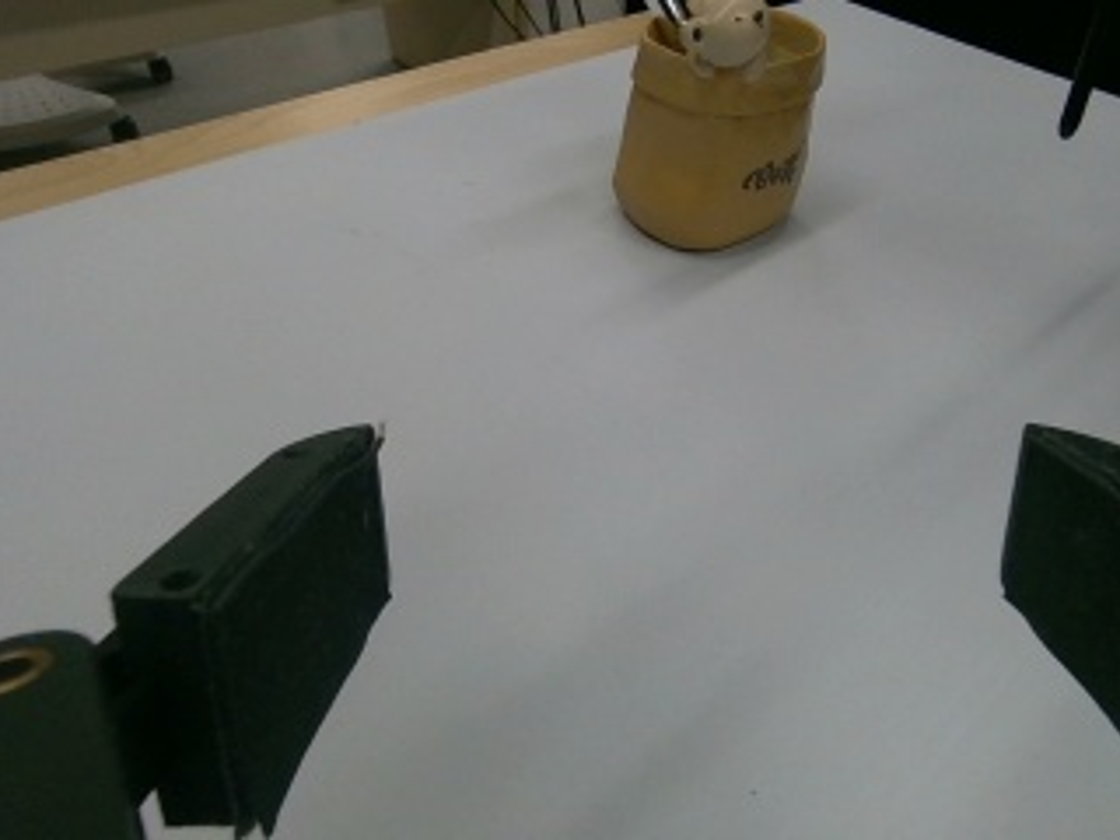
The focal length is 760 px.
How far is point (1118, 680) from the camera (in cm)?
8.0
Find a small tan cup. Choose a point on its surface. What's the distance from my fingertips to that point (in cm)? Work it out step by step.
Where the fingertips would meet: at (682, 469), depth ~ 11.4 cm
Small tan cup: at (712, 159), depth ~ 29.7 cm
Forward = object depth - fingertip depth = 29.7 - 11.4 = 18.3 cm
Right of the fingertips ~ 2.7 cm
Down from the fingertips ~ -11.0 cm
Distance = sqrt(forward**2 + right**2 + down**2) = sqrt(18.3**2 + 2.7**2 + (-11.0)**2) = 21.5 cm
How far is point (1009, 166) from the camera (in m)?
0.396
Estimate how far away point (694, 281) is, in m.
0.313
